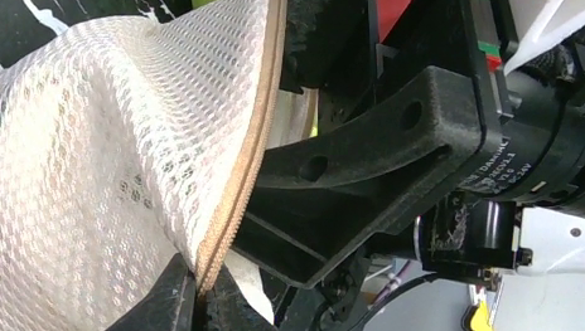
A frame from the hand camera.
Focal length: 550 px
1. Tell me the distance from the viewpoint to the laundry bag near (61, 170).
Somewhere near 16.5 cm.
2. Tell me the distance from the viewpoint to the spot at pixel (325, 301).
Somewhere near 50.2 cm.
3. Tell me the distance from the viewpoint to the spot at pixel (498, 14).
Somewhere near 16.6 cm.
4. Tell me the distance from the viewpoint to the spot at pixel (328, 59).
Somewhere near 23.1 cm.
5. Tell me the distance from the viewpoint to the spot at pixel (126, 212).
Somewhere near 15.5 cm.
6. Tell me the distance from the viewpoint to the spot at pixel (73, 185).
Somewhere near 16.3 cm.
